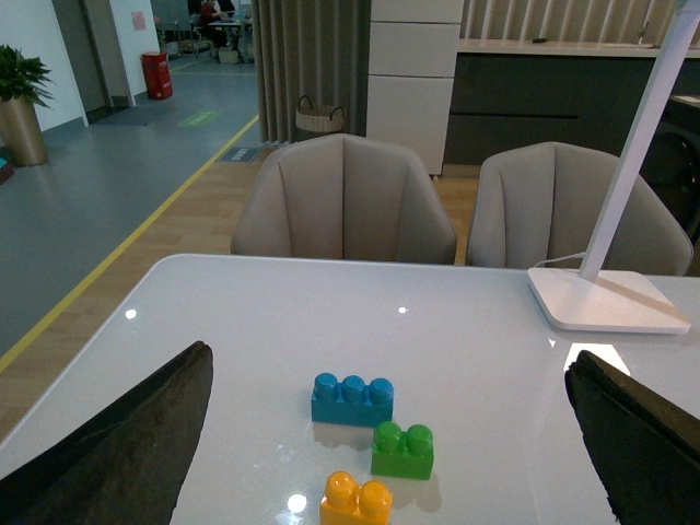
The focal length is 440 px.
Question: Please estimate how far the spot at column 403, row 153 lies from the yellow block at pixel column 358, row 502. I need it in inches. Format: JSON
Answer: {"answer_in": 28.9}

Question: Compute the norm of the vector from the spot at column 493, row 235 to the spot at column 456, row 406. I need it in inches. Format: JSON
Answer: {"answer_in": 18.8}

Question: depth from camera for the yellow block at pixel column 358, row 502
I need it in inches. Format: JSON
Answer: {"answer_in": 15.1}

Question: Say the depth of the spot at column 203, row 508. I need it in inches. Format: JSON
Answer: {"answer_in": 17.1}

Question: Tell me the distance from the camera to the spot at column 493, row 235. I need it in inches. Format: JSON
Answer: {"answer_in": 36.4}

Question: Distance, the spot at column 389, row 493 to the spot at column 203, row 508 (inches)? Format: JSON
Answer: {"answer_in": 7.5}

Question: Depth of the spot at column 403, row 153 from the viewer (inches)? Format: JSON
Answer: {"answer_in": 37.3}

